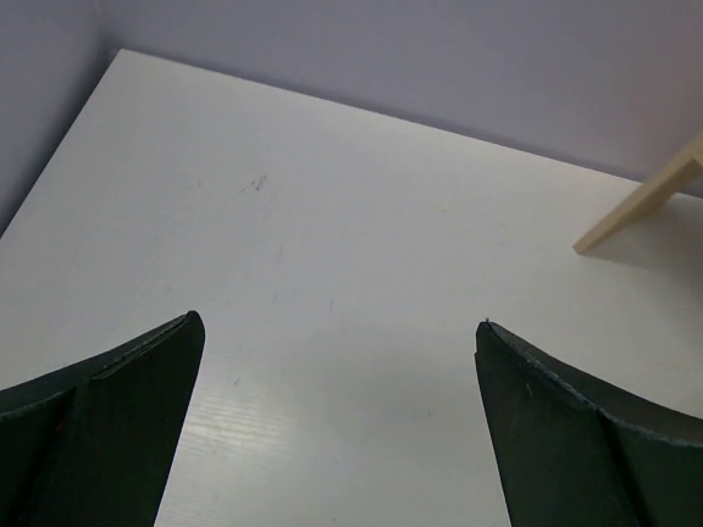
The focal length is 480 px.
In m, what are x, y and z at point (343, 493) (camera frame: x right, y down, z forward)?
(-0.008, 0.223, 0.457)

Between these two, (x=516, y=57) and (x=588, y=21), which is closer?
(x=588, y=21)

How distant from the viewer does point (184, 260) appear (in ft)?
1.793

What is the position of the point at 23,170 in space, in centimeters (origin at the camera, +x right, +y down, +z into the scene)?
(-38.7, -11.0, 56.4)

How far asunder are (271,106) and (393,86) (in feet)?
0.571

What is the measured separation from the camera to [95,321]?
0.498 m

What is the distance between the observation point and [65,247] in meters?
0.532

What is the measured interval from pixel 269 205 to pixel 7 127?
29.6 cm

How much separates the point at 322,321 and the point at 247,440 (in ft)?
0.487

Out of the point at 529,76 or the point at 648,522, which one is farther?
the point at 529,76

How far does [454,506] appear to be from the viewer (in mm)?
466

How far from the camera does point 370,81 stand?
0.672 metres

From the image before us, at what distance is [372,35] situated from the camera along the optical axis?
61.2 centimetres

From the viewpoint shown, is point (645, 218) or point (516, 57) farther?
point (645, 218)

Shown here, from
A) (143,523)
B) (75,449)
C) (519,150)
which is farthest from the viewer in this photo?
(519,150)

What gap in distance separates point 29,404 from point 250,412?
42.2 centimetres

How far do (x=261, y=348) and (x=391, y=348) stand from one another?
14.3 cm

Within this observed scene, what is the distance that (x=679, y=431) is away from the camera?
0.067 metres

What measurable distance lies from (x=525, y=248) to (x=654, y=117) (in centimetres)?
24.9

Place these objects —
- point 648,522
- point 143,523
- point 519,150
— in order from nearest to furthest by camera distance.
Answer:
point 648,522 < point 143,523 < point 519,150

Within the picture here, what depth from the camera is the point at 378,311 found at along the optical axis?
1.818 ft

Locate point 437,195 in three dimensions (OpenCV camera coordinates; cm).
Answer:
(11.7, -9.2, 65.0)

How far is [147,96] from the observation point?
2.140 feet
